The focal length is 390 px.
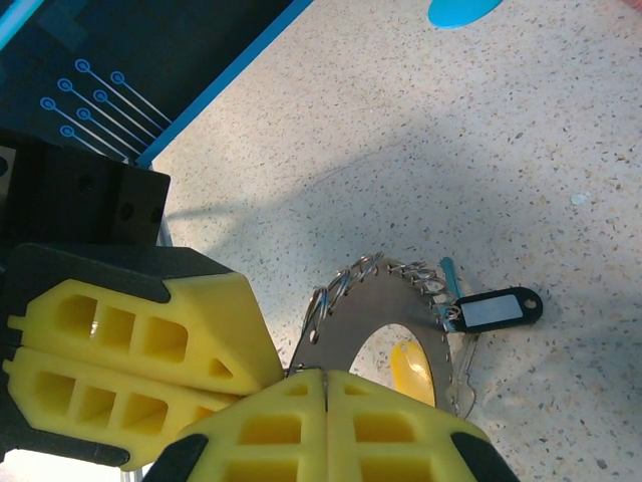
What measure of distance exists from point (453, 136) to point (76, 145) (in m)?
0.550

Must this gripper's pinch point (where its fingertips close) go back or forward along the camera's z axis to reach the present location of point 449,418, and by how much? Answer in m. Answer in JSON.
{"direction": "back", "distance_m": 0.025}

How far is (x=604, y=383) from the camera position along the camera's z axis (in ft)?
0.600

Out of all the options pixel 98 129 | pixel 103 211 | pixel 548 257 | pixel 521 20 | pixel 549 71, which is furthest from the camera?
pixel 98 129

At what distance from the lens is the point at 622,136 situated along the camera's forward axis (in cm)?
23.0

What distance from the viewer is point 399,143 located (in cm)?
32.3

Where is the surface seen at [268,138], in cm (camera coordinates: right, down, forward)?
(-5.9, -11.7, 43.2)

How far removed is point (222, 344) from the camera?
0.097 meters

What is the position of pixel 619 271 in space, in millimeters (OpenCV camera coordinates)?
(152, 14, 199)

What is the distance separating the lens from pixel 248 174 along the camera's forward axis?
42.0 centimetres

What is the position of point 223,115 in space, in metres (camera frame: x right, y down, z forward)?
(-0.130, -0.169, 0.515)

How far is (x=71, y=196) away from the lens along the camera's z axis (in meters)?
0.124

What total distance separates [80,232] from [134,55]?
1.718 ft

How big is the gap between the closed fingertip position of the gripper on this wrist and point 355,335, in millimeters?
34

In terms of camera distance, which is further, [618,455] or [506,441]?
[506,441]

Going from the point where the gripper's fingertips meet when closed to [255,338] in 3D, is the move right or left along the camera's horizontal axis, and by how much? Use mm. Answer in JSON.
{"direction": "left", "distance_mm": 20}

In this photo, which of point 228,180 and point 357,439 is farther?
point 228,180

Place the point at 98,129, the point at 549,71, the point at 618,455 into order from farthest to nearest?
the point at 98,129 → the point at 549,71 → the point at 618,455

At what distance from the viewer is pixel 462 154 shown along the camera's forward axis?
0.285 metres

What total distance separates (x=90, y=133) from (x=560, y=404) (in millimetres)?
651

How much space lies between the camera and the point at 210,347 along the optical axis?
0.096m

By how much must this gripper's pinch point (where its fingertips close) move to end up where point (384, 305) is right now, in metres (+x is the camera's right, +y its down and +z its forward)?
(0.020, -0.014, 0.043)

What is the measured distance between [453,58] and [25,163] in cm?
32.7

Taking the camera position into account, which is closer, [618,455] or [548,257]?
[618,455]

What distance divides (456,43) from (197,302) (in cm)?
34.3

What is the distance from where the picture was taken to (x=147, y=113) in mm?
598

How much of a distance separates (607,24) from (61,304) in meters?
0.355
